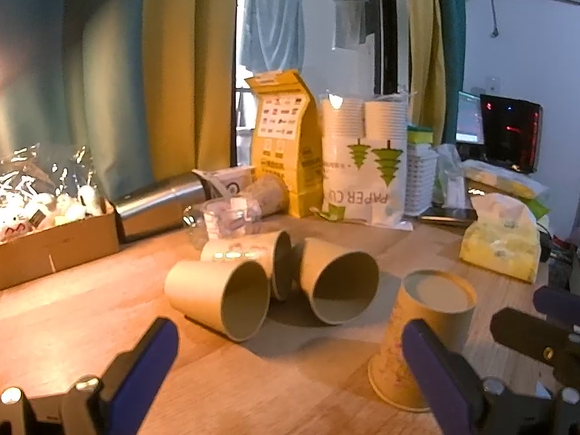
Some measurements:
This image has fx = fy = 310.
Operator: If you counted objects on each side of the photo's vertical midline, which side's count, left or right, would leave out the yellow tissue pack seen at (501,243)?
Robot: left
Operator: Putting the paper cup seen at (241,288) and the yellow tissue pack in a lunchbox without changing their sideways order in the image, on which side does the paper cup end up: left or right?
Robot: left
